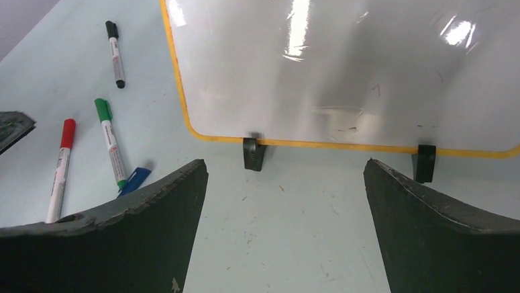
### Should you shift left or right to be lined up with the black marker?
left

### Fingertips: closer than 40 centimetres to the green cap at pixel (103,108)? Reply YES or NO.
YES

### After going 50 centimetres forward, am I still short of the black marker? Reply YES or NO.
NO

